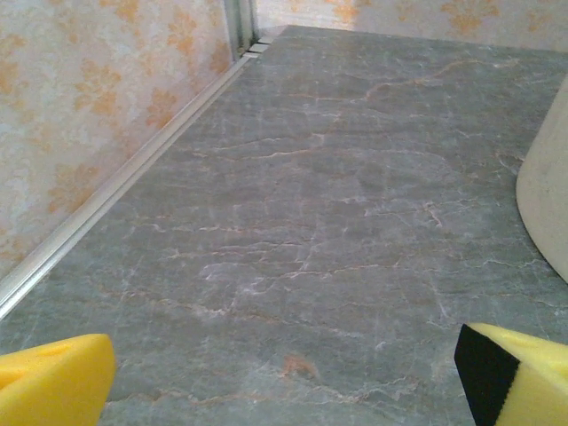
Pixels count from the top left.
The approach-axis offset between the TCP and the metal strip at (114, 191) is 18 cm.
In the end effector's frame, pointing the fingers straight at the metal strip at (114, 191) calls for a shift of 13 cm to the left and 3 cm down.
